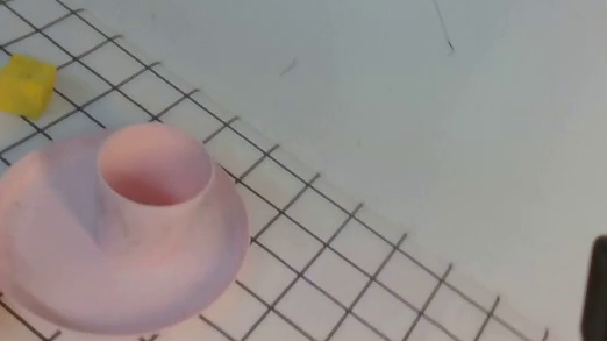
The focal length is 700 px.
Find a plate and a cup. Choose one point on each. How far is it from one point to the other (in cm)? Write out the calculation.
Plate: at (61, 271), depth ≈ 50.6 cm
Cup: at (155, 175), depth ≈ 53.0 cm
Offset across the image ≈ 8.9 cm
Depth offset = 53.0 - 50.6 = 2.4 cm
Total distance = √(offset across the image² + depth offset²) = √(8.9² + 2.4²) = 9.2 cm
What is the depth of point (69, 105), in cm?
62.6
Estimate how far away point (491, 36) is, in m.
0.501
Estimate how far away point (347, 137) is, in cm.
62.3
